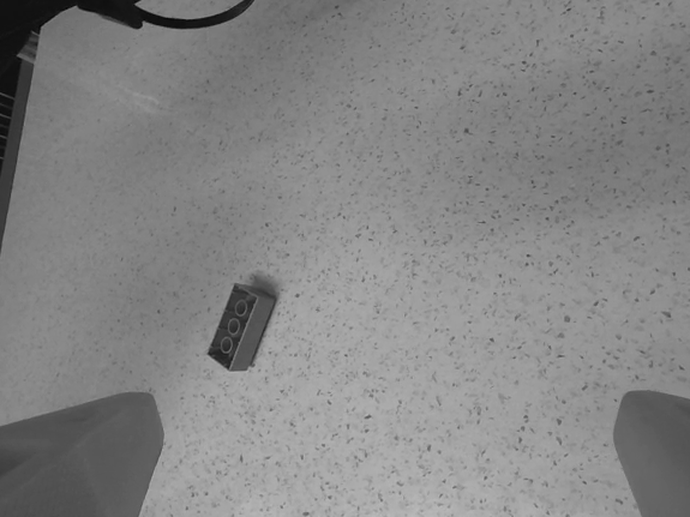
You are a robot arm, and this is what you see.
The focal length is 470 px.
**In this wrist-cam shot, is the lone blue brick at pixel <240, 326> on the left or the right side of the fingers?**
left

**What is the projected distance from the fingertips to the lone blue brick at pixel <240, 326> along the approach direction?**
about 23.4 centimeters

